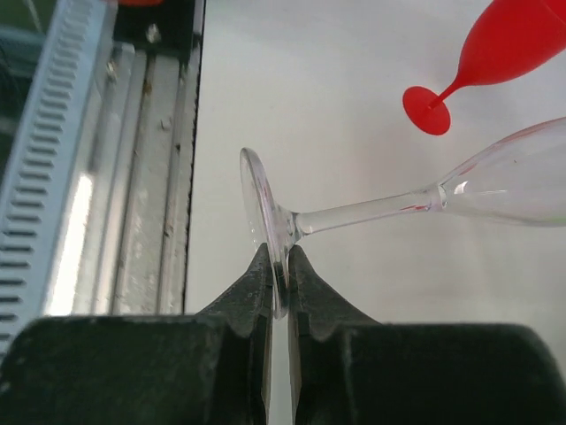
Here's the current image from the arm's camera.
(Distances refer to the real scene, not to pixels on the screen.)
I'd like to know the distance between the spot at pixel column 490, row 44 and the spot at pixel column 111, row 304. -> Close to 40.1 cm.
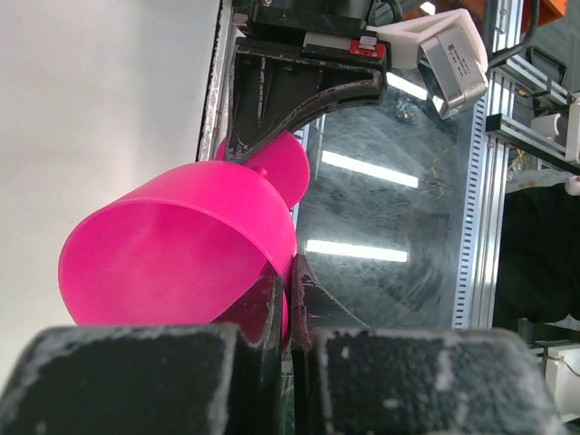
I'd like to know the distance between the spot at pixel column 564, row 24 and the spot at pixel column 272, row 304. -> Close to 341.6 cm.
